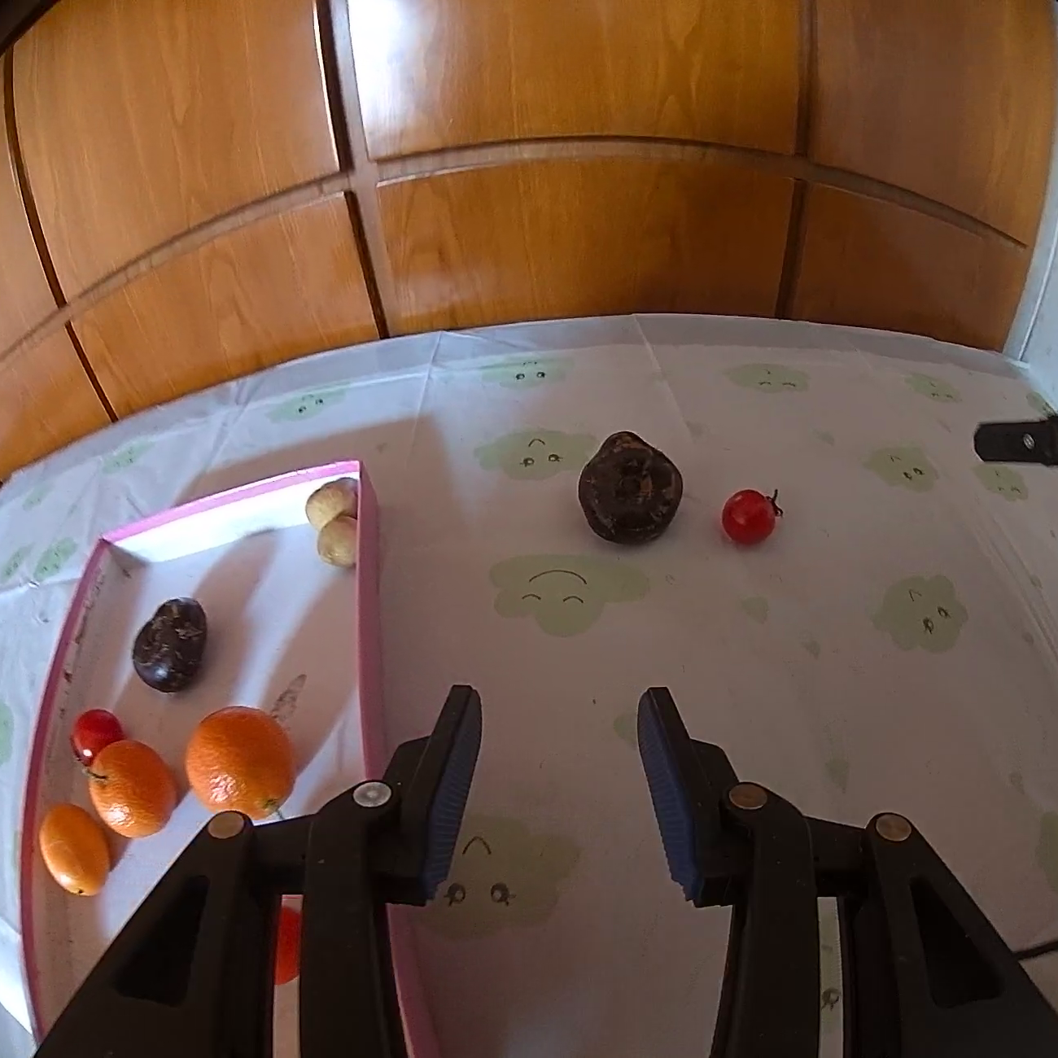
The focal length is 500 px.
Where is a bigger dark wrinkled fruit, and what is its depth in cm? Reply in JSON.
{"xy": [630, 489], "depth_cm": 22.0}
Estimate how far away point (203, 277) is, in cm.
32.0
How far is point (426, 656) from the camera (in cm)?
19.6
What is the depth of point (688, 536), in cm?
23.3
